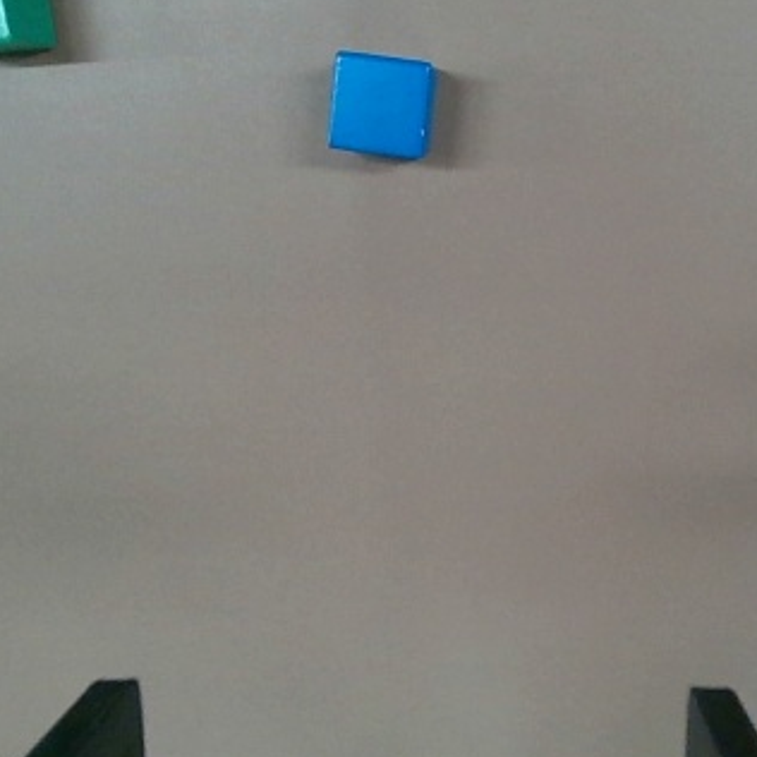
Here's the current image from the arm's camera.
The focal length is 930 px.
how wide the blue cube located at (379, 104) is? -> Around 0.054 meters, I'd say.
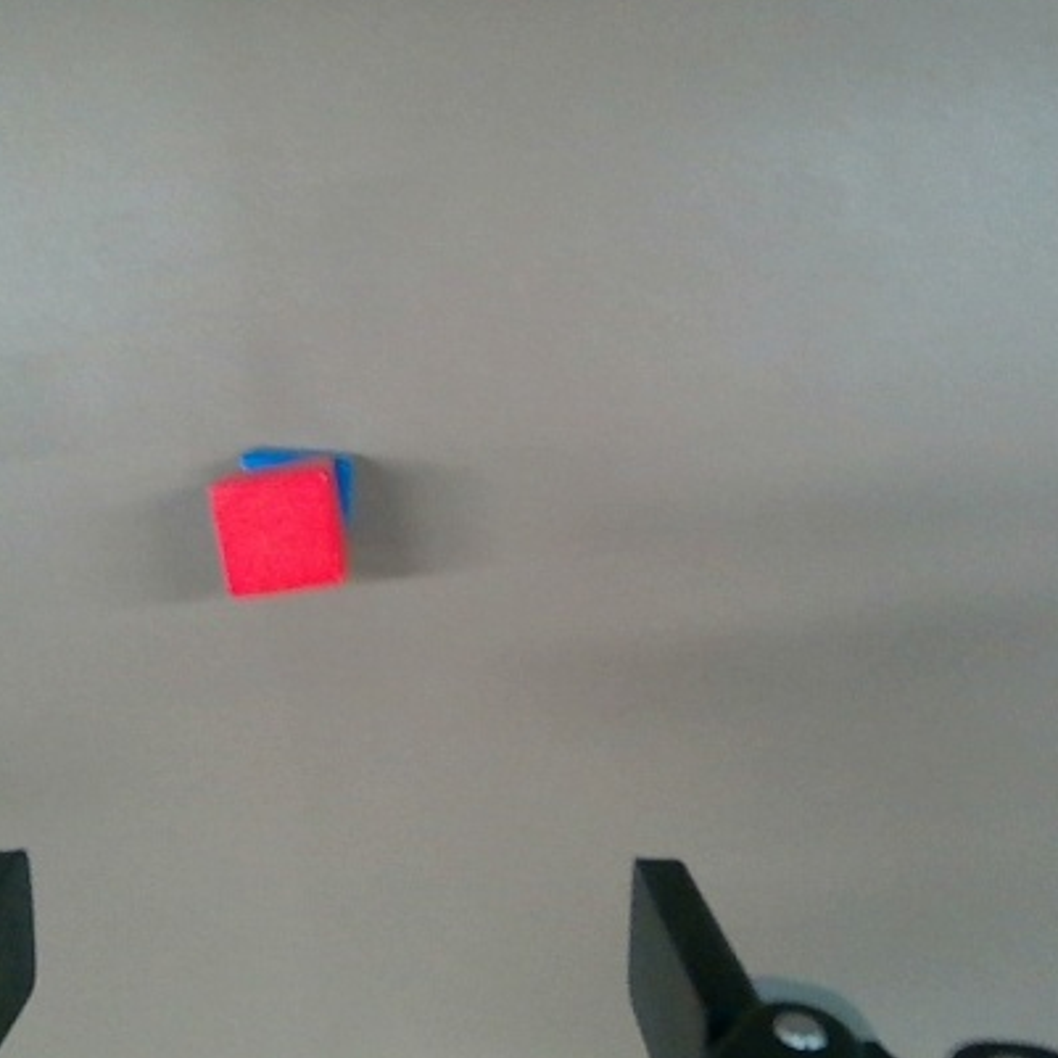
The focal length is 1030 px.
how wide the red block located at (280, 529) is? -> Around 0.053 meters, I'd say.
